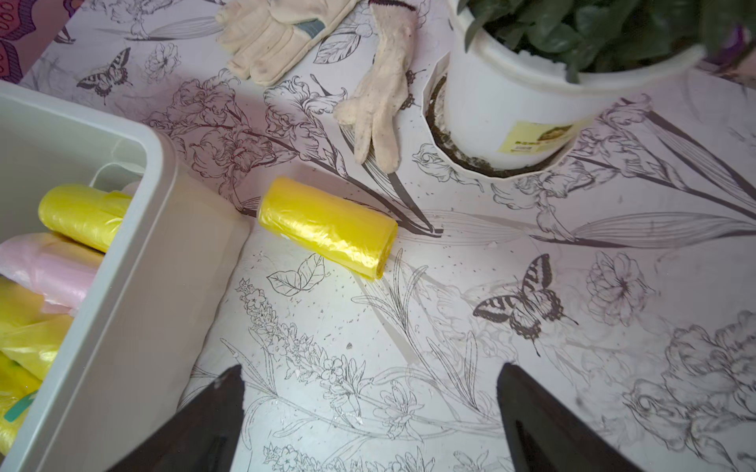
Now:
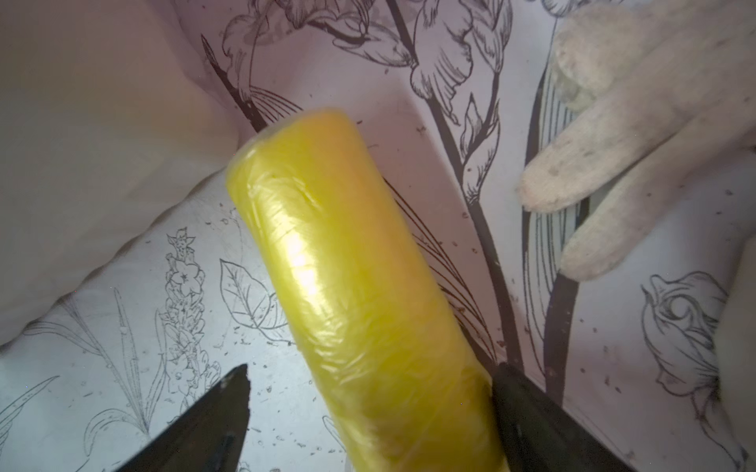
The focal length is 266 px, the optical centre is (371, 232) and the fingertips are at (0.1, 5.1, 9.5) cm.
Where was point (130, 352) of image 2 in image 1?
[244, 361]
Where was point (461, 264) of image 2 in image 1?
[358, 198]
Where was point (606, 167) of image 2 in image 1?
[367, 137]
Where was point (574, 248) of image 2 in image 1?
[379, 162]
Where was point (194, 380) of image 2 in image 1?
[286, 342]
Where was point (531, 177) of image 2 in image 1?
[356, 156]
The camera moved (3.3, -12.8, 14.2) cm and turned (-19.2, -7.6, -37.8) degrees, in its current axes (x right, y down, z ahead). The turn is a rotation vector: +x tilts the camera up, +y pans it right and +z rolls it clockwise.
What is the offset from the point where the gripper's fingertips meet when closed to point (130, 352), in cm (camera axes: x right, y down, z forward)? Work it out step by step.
Match in image 1: (244, 361)
Lens distortion: small
Corrected for the turn = (244, 361) rotated by (19.2, 7.6, 37.8) degrees = (269, 184)
Shift in y = 184 − 352 = -168 px
Pixels from centre = 184 − 232 = -48 px
Depth = (focal length × move down − pixels from centre × move ahead) ÷ shift = (266 × (-12.8) − (-48) × 14.2) ÷ (-168) = (-3404.8 − (-681.6)) ÷ (-168) = -2723.2 ÷ (-168) = 16.2 cm
Right of the camera ≈ -14.7 cm
Down from the camera ≈ 6.9 cm
From the fingertips = (right, down, depth) − fingertips = (-14.7, 6.9, 16.2) − (0.1, 5.1, 9.5) = (-14.8, 1.8, 6.7) cm
Is that point where the fingertips would close? no
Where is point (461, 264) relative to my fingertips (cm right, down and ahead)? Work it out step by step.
Match in image 1: (358, 198)
Lens distortion: small
Corrected for the turn = (358, 198) rotated by (19.2, 7.6, 37.8) degrees = (449, 117)
Shift in y = 117 − 264 = -147 px
Pixels from centre = 117 − 232 = -115 px
Depth = (focal length × move down − pixels from centre × move ahead) ÷ shift = (266 × (-12.8) − (-115) × 14.2) ÷ (-147) = (-3404.8 − (-1633)) ÷ (-147) = -1771.8 ÷ (-147) = 12.1 cm
Right of the camera = (x − centre x) × depth ÷ focal length = (461 − 371) × 12.1 ÷ 266 = 4.1 cm
Down from the camera = (y − centre y) × depth ÷ focal length = (264 − 232) × 12.1 ÷ 266 = 1.5 cm
From the fingertips = (right, down, depth) − fingertips = (4.1, 1.5, 12.1) − (0.1, 5.1, 9.5) = (4.0, -3.6, 2.6) cm
Is that point where the fingertips would close? no
